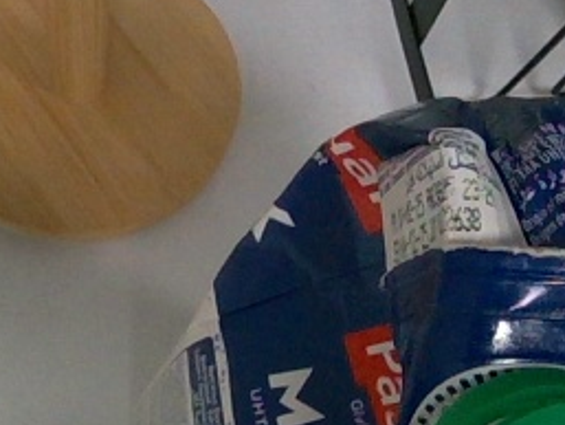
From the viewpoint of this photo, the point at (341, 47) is 0.379 metres away.
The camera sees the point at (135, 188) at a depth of 0.320 metres.
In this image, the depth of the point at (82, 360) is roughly 0.304 metres.
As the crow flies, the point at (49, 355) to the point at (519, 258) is 0.224 metres.
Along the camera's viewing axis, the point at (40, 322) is 0.306 metres out.
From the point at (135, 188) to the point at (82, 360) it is 0.064 metres.
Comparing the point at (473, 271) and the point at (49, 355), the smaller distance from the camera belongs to the point at (473, 271).
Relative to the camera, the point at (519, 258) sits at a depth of 0.111 metres.
